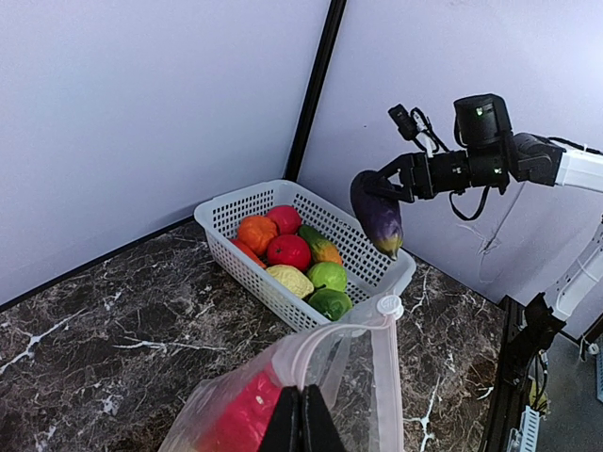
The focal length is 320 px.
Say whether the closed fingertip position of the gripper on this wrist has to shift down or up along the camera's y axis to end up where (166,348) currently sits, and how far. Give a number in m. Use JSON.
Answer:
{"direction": "down", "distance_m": 0.122}

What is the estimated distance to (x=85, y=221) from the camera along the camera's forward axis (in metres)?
0.489

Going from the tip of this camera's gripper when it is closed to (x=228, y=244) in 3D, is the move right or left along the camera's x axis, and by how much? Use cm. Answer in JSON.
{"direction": "left", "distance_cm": 10.1}

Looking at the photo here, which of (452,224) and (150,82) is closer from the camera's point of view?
(150,82)

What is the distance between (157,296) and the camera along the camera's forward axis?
496mm

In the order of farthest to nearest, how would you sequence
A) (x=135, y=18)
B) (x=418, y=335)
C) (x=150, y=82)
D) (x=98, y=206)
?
(x=418, y=335) → (x=98, y=206) → (x=150, y=82) → (x=135, y=18)

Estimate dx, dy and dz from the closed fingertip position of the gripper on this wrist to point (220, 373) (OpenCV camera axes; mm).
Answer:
(-106, 152, 325)

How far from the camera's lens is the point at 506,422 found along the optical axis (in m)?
0.410

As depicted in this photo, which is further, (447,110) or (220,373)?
(447,110)

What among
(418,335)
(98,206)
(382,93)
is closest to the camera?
(98,206)

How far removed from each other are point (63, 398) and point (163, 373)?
0.149 meters

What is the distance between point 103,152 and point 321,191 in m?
0.651

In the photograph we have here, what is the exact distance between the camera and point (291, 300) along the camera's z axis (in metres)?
0.429

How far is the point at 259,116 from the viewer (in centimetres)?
75.2

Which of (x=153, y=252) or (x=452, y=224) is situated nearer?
(x=153, y=252)

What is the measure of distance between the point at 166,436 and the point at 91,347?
17.1cm

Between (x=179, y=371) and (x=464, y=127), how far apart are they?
50.8cm

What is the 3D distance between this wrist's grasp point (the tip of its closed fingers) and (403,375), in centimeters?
46.6

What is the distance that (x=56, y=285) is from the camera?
44.2 centimetres

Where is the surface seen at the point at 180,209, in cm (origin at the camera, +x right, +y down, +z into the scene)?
(-25.0, -4.0, 68.7)

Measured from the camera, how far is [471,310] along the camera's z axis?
650 mm

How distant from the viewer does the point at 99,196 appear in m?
0.493

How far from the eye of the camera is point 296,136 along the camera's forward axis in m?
0.925

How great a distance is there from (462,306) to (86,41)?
86.8 centimetres

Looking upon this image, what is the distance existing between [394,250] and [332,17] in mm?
656

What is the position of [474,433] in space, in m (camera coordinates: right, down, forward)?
(0.292, 0.333, 0.391)

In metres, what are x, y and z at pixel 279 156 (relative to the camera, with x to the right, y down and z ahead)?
(-0.040, -0.203, 0.914)
